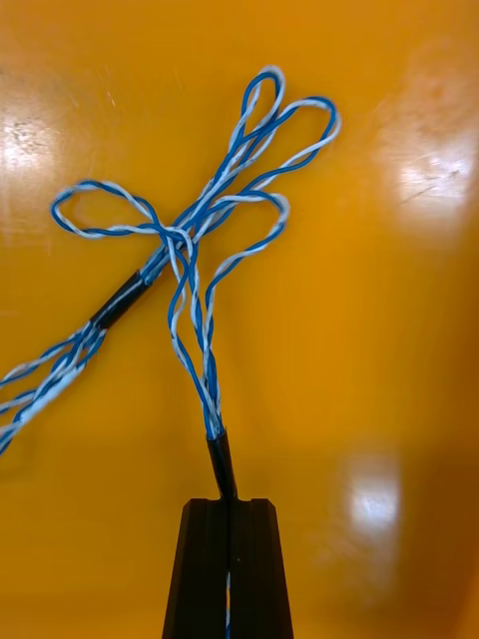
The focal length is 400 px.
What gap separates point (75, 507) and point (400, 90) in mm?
150

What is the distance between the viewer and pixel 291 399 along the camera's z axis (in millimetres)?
116

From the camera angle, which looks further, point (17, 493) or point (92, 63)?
point (17, 493)

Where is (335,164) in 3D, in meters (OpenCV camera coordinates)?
(0.027, -0.039, 0.100)

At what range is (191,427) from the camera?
0.386ft

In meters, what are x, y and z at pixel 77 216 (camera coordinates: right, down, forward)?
(-0.040, -0.027, 0.101)

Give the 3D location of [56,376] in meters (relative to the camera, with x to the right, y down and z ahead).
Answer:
(-0.049, 0.016, 0.110)

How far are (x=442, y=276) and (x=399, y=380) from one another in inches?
1.26

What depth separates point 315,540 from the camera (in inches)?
5.10

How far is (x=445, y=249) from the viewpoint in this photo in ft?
0.346

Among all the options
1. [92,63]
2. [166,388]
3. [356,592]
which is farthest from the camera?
[356,592]

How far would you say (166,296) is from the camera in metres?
0.107

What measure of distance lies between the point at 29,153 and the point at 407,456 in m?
0.137

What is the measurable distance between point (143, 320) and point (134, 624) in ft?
0.365

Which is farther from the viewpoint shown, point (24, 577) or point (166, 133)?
point (24, 577)

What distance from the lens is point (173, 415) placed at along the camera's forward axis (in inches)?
4.59

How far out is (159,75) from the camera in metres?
0.094

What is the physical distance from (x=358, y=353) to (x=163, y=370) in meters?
0.056

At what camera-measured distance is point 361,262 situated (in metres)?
0.106

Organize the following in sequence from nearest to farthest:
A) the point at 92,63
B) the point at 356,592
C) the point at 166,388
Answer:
the point at 92,63, the point at 166,388, the point at 356,592

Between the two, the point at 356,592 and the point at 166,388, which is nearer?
the point at 166,388

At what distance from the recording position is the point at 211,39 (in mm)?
92

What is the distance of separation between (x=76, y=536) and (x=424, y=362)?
0.122 m
